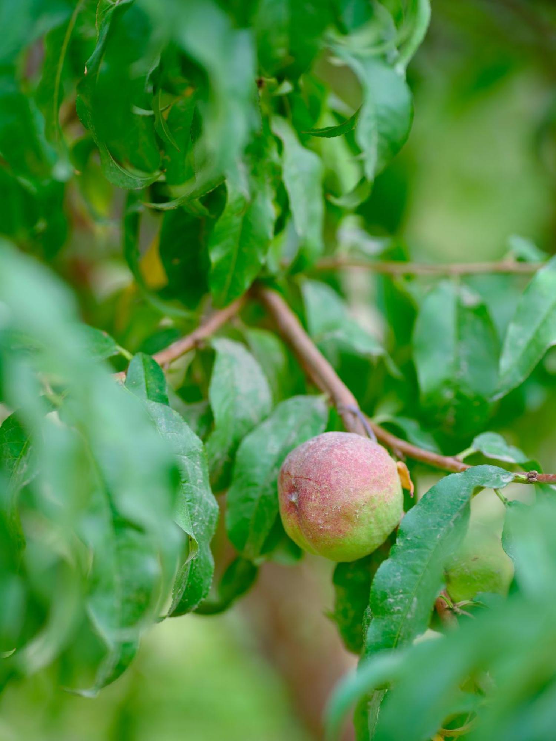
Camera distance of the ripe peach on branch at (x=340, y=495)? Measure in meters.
The depth is 0.47 meters.
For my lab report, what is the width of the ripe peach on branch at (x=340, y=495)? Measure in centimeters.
About 6 centimeters across.
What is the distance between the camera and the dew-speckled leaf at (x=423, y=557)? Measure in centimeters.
45 centimeters, roughly.
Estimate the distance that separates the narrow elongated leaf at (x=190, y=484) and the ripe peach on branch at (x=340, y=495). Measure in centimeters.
roughly 7 centimeters
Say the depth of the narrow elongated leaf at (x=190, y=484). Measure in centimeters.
That's 47 centimeters.
